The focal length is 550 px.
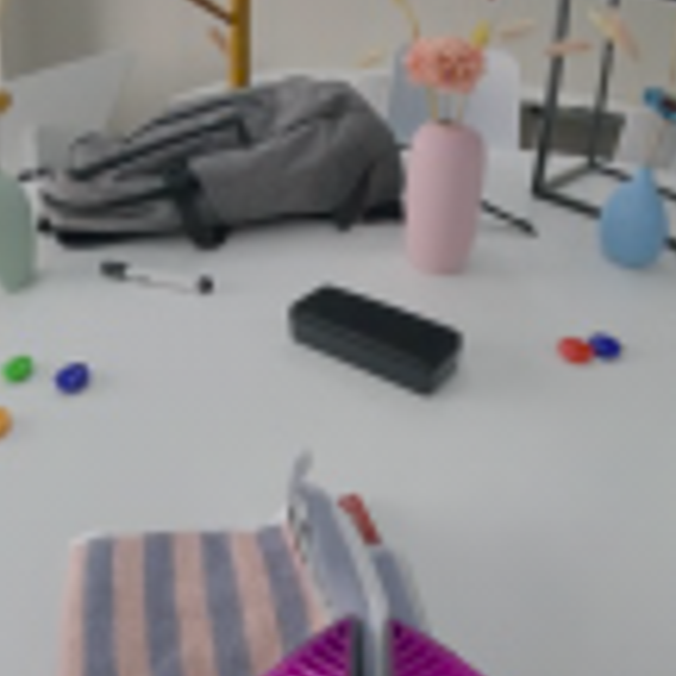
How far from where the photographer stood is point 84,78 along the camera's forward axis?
1.24m

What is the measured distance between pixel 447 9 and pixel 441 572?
268.4 cm

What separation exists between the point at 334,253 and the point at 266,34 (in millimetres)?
2183

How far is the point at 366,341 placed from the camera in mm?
398

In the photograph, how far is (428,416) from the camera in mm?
373

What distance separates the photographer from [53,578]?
0.25 m

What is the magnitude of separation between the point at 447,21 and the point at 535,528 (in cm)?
264.3

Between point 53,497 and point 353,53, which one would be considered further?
point 353,53

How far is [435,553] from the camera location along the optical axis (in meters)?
0.28

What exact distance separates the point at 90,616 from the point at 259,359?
0.25 m

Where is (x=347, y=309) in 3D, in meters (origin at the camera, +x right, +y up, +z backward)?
(0.007, 0.022, -0.426)

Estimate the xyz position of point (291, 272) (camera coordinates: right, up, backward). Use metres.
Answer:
(-0.049, 0.069, -0.564)

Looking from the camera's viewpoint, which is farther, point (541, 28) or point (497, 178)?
point (541, 28)

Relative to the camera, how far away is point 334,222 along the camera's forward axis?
663 millimetres

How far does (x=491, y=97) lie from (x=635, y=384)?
140.0cm

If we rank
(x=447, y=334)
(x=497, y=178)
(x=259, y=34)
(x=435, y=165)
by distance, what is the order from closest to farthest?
1. (x=447, y=334)
2. (x=435, y=165)
3. (x=497, y=178)
4. (x=259, y=34)

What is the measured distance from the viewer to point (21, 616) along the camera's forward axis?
9.04 inches

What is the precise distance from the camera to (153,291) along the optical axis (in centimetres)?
53.4

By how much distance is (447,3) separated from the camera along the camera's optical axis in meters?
2.24

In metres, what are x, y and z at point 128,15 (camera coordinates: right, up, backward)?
(-0.996, 1.562, -2.107)

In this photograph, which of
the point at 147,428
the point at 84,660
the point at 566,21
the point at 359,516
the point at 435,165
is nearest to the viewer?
the point at 84,660

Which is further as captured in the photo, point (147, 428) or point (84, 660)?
point (147, 428)

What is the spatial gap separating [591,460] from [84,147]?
70.0 cm
